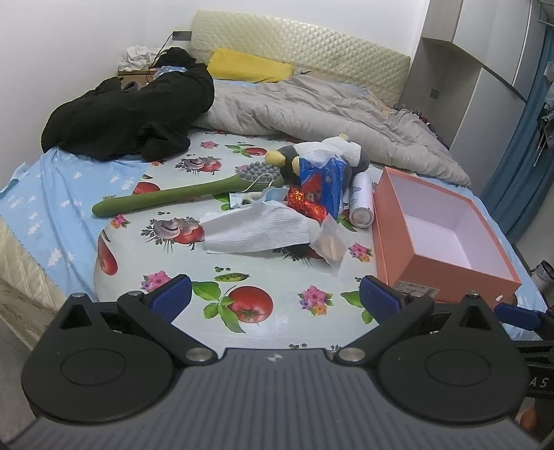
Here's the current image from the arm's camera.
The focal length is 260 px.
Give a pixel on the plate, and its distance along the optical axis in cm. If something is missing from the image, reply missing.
missing
Would the surface at (369, 39) be more than 76 cm from the camera in this shot?
yes
What's the length of the vector from the surface at (283, 286) to the surface at (180, 55)?
It comes to 197.7 cm.
Is there a floral cloth in this image?
yes
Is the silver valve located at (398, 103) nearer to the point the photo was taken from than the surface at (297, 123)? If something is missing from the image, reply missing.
missing
